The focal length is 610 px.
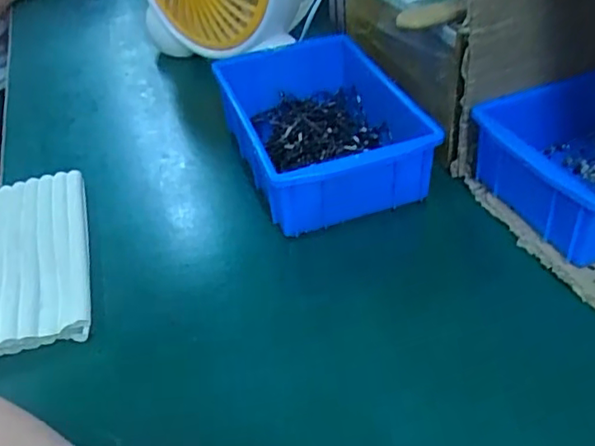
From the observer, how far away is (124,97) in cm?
66.0

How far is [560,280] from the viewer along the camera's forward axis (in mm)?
407

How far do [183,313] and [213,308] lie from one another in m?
0.021

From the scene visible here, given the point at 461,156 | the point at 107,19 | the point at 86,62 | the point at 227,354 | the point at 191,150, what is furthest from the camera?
the point at 107,19

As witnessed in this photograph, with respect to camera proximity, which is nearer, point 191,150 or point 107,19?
point 191,150

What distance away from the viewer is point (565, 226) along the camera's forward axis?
404 millimetres

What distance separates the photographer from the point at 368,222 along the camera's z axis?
18.45 inches

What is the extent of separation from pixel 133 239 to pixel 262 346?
0.151 meters

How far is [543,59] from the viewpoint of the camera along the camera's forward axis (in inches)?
17.89

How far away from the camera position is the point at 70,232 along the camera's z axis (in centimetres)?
48.1

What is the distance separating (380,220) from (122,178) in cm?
23.4

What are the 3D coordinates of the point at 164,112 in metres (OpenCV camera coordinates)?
(-0.138, -0.115, 0.632)

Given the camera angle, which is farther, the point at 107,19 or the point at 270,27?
the point at 107,19

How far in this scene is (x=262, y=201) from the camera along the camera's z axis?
1.652 feet

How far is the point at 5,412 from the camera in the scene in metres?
0.303

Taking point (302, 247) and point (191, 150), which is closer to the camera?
point (302, 247)

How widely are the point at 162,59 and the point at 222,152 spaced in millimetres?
238

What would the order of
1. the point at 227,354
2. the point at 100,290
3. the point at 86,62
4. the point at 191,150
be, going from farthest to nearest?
the point at 86,62 → the point at 191,150 → the point at 100,290 → the point at 227,354

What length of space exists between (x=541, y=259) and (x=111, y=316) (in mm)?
297

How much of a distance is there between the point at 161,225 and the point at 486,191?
0.259 m

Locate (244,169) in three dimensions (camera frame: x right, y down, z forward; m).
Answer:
(-0.047, -0.048, 0.543)

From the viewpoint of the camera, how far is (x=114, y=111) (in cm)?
64.6

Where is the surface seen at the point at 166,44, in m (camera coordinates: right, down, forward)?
(-0.160, -0.220, 0.749)
